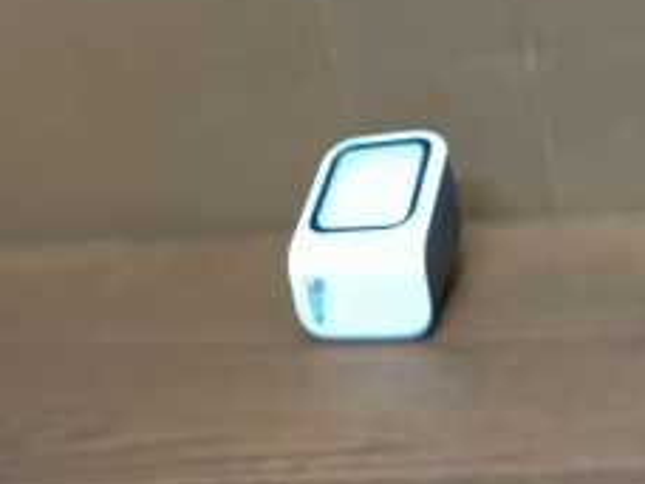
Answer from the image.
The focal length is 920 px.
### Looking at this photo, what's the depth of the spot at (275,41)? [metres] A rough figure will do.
0.70 metres.

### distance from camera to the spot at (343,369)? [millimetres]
556 millimetres.

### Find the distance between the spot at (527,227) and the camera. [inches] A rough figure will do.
26 inches.

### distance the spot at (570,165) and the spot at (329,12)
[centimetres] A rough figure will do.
21 centimetres.

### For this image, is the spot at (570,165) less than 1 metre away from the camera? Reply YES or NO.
YES.

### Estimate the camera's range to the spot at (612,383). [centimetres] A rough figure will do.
48 centimetres.

